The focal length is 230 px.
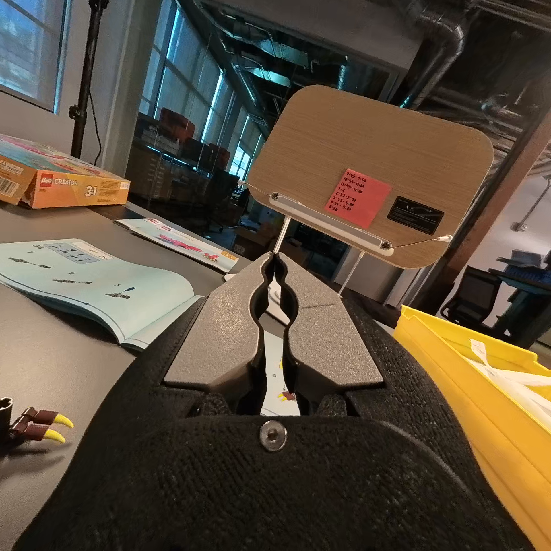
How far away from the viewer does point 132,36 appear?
8.484 ft

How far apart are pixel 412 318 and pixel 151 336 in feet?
0.984

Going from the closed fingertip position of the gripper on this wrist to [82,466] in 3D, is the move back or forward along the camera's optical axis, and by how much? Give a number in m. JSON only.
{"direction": "back", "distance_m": 0.104}

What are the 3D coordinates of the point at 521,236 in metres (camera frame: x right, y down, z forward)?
(4.116, -0.652, 3.876)

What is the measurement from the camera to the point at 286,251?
9.535 feet

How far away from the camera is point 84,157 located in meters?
2.795

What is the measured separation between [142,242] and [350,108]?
42.8 centimetres

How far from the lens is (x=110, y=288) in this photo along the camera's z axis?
0.233 meters

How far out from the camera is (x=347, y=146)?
38.4cm

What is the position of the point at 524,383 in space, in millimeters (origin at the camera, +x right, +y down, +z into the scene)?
(295, 128, 274)

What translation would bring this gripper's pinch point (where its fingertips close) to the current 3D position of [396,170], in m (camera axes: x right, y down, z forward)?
(0.190, -0.152, 0.210)

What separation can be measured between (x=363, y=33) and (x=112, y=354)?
3206 millimetres

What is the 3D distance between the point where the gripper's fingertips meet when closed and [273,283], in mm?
317

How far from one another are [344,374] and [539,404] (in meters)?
0.290

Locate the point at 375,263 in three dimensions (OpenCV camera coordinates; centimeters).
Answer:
(169.9, -19.7, 392.6)

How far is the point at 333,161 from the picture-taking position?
0.386 metres

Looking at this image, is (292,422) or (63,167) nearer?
(292,422)

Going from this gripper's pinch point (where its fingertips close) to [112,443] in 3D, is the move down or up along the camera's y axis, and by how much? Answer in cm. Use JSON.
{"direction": "down", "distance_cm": 5.2}

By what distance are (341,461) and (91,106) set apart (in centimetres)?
390.3

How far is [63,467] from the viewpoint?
0.378 ft

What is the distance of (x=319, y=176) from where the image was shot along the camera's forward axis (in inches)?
15.28

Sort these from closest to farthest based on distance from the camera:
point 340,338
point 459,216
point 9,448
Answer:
point 340,338 < point 9,448 < point 459,216

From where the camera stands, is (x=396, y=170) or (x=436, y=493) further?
(x=396, y=170)

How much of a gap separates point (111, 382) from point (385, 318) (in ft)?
11.654

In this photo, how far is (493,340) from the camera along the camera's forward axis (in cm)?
32.9

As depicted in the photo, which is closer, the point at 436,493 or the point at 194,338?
the point at 436,493

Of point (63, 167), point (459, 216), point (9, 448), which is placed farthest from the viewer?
point (63, 167)
